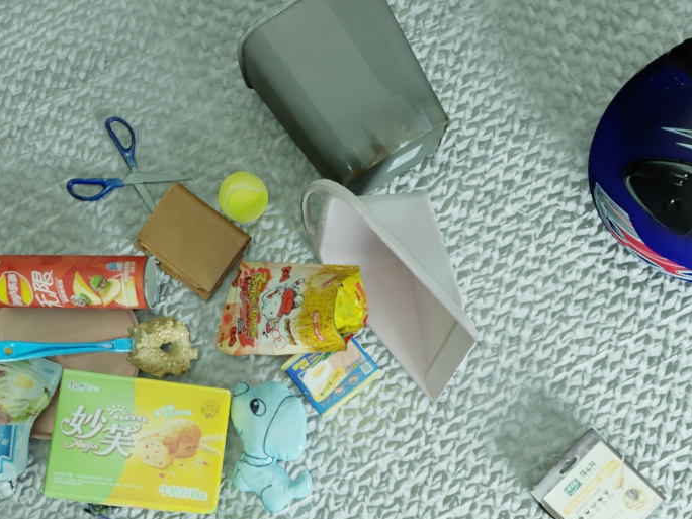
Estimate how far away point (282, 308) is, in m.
1.125
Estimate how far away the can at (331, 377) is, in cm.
118.3
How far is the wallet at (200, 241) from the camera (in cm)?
122.7
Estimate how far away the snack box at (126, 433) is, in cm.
115.1
